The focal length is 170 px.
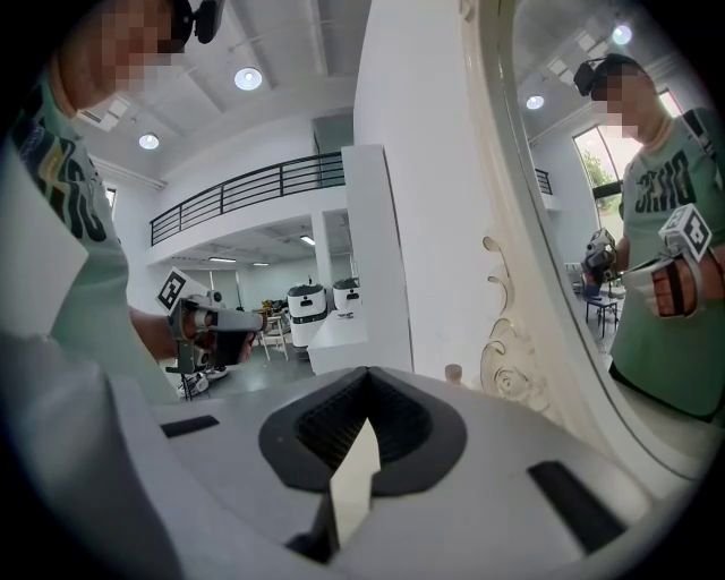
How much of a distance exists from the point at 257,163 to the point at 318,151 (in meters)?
1.485

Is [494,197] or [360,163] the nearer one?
[494,197]

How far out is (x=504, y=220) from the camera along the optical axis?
7.64 inches

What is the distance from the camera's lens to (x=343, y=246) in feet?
16.326

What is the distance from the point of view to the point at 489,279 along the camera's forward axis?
0.265 m

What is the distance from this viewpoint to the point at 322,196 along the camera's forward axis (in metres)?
3.057

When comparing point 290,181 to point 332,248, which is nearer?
point 290,181

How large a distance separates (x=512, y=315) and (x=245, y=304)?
7.073 m

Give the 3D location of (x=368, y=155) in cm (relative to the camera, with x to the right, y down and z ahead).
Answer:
(2.4, -77.7, 87.7)

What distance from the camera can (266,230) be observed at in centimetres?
346.2

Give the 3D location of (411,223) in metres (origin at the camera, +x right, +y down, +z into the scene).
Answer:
(0.205, -0.269, 0.704)

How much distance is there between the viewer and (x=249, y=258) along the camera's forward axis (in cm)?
481.8

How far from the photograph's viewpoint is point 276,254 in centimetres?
520.8

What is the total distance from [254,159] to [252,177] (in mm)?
525

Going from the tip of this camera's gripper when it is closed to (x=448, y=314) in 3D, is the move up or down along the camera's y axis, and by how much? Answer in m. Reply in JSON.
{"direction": "down", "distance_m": 0.038}

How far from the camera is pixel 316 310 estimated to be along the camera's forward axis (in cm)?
244.0

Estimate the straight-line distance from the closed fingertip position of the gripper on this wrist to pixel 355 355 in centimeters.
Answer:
94.2

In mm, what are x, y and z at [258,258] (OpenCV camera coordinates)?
(-3456, -877, 5033)

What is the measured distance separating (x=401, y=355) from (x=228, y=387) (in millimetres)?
2409

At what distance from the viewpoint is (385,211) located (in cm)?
90.7

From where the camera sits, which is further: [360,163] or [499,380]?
[360,163]

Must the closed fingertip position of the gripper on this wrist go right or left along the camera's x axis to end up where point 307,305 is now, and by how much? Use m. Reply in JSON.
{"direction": "left", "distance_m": 0.815}

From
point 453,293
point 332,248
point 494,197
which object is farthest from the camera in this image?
point 332,248

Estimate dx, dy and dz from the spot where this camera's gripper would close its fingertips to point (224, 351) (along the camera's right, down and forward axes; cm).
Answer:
(-21.2, 5.1, 10.7)

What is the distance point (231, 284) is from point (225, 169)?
13.218ft

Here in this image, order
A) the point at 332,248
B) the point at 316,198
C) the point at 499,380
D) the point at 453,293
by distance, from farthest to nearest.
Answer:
the point at 332,248 > the point at 316,198 > the point at 453,293 > the point at 499,380

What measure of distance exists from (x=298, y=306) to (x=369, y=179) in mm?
1986
